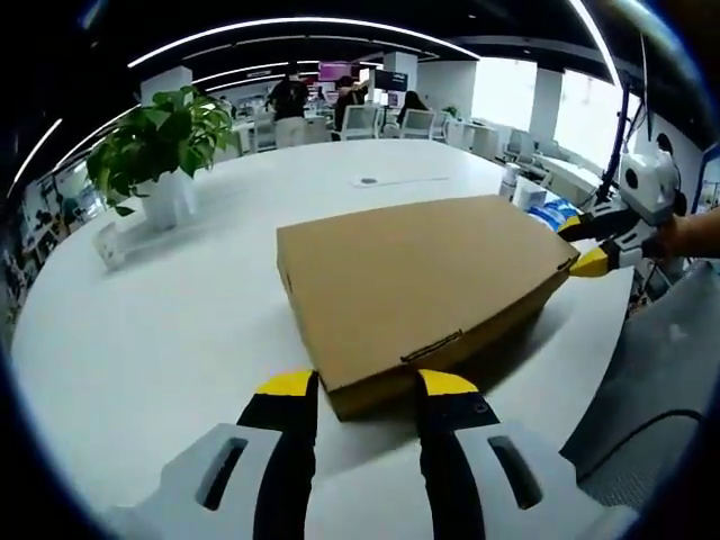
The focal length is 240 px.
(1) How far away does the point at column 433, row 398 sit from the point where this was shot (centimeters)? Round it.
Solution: 8 centimeters
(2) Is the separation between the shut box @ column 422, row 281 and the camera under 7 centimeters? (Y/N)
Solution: N
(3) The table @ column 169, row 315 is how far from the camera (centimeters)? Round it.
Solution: 22 centimeters
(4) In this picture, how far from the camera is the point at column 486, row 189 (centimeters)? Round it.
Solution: 58 centimeters
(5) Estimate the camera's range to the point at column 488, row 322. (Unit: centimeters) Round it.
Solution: 13 centimeters
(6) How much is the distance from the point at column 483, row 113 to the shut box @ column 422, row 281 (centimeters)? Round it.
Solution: 604 centimeters
